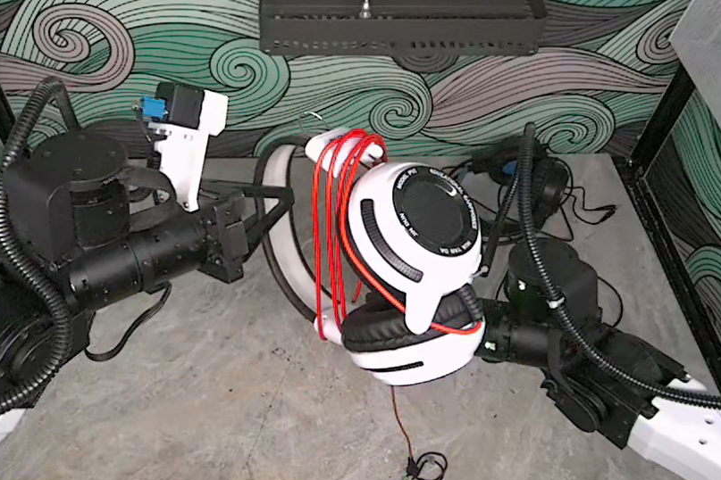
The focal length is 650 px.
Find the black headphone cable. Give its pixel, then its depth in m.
(611, 210), 1.176 m
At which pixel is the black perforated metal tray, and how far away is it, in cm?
(438, 14), 98.9 cm
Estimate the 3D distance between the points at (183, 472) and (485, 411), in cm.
42.7
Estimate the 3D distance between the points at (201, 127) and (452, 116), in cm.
83.1
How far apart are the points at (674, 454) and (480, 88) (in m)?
0.802
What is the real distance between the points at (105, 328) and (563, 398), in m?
0.712
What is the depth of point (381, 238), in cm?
40.9
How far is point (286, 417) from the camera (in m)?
0.917
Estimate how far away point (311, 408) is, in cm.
92.2
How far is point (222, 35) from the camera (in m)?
1.098
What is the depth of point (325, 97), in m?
1.189
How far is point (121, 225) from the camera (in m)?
0.422
